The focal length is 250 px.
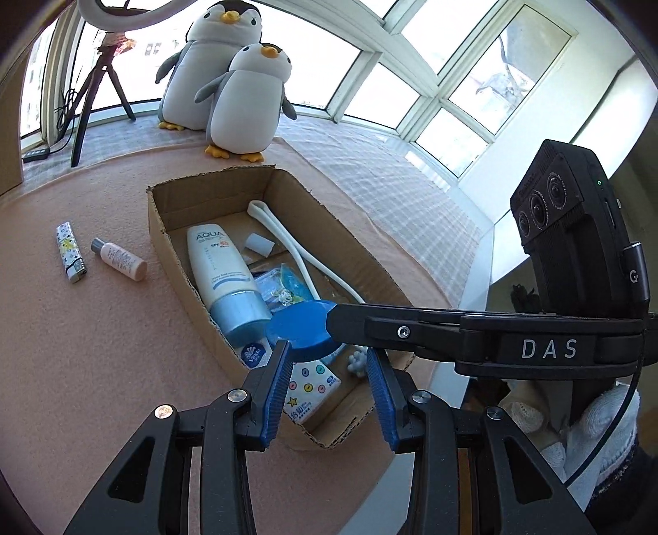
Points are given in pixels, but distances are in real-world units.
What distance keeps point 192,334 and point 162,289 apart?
0.05 meters

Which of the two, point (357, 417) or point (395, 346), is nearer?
point (395, 346)

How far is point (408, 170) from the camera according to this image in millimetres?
849

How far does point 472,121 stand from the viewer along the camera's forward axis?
1.09 m

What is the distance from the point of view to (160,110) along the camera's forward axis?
1.077 ft

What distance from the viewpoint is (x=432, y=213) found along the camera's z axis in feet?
2.21

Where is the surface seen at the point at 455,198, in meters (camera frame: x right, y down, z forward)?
(0.578, -0.382, 1.026)

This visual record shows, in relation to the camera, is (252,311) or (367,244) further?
(367,244)

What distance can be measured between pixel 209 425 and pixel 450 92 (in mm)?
1713

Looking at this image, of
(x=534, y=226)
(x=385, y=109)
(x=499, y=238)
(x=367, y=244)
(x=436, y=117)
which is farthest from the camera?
(x=436, y=117)

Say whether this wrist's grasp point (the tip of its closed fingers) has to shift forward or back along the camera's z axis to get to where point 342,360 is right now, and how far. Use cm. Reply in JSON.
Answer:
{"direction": "forward", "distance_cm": 10.9}

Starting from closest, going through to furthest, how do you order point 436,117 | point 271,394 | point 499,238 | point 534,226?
1. point 271,394
2. point 534,226
3. point 499,238
4. point 436,117

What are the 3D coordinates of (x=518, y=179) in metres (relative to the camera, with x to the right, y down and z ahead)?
(1.067, -0.576, 1.065)

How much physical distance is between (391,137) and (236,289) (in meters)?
1.34

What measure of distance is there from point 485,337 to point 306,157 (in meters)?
0.53

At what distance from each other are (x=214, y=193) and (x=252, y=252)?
0.263 ft

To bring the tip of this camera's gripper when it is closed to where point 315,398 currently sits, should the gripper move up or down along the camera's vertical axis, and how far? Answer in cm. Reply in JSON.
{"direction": "down", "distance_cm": 5.2}

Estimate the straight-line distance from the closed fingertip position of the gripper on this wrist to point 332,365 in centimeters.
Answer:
10.9

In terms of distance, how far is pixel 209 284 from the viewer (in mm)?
179

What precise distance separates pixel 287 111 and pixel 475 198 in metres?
1.31

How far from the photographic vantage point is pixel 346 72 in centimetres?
68.2

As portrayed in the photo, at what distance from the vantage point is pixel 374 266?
264 millimetres

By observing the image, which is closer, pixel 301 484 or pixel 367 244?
pixel 301 484

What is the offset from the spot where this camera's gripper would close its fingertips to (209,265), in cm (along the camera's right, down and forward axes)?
(-9.9, -4.7, 6.0)

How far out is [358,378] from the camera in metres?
0.24

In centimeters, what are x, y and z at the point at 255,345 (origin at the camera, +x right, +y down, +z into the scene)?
(-5.6, 4.8, 17.9)

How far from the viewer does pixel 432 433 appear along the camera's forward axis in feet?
0.19
